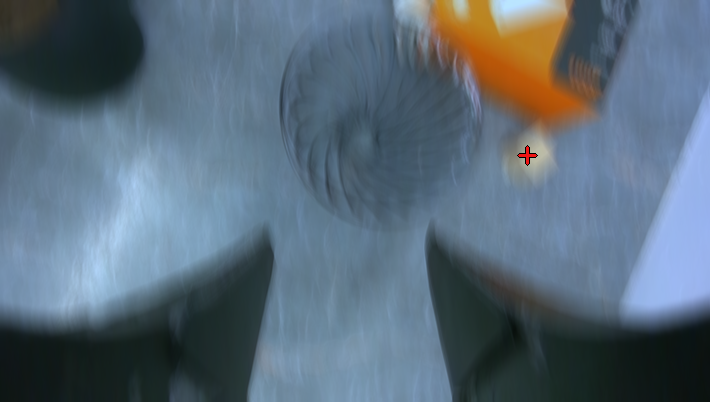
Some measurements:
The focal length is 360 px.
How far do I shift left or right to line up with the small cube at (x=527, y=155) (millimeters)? right: 131
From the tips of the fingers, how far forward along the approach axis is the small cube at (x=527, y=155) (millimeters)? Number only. 114
